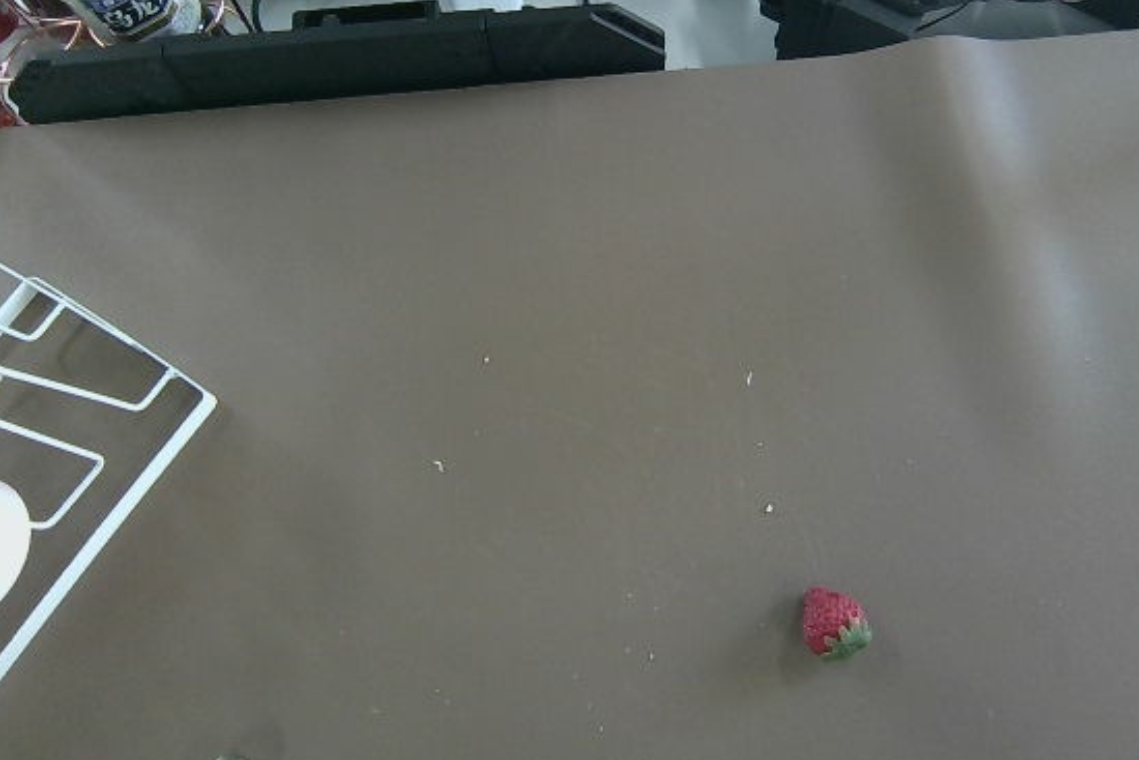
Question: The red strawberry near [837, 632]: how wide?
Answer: 31 millimeters.

